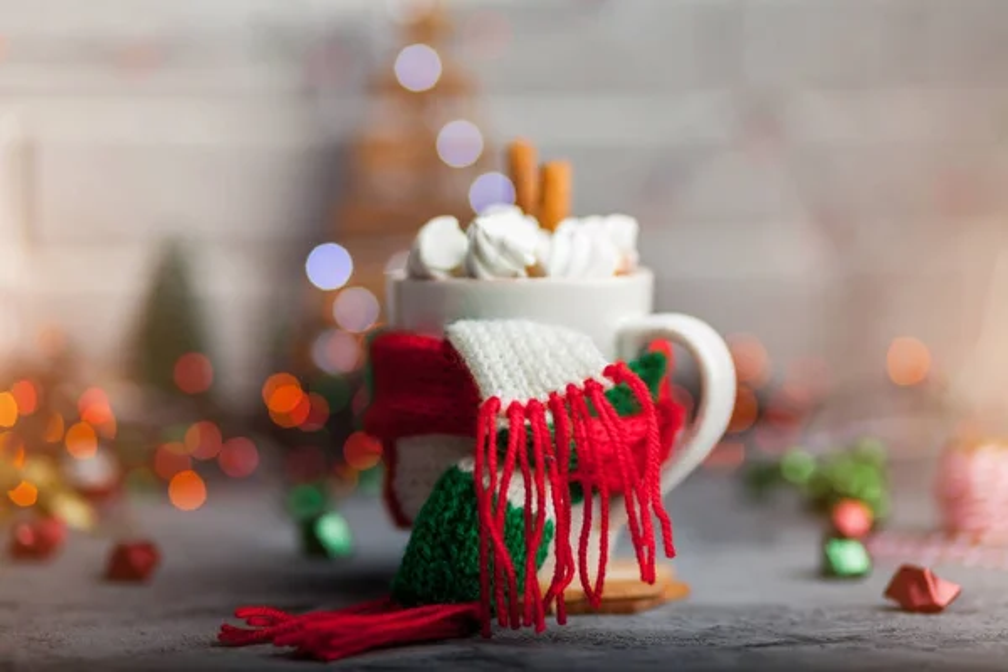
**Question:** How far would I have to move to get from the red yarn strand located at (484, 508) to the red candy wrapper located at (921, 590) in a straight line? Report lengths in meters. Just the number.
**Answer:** 0.152

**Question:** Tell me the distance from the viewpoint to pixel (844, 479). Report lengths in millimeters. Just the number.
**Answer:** 822

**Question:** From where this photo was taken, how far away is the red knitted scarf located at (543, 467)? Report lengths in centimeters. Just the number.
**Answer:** 63.5

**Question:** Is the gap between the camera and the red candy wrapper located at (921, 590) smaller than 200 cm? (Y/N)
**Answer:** Y

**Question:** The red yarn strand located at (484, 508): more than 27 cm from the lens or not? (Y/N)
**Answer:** Y

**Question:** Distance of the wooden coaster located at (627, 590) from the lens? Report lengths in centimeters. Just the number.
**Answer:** 67.9

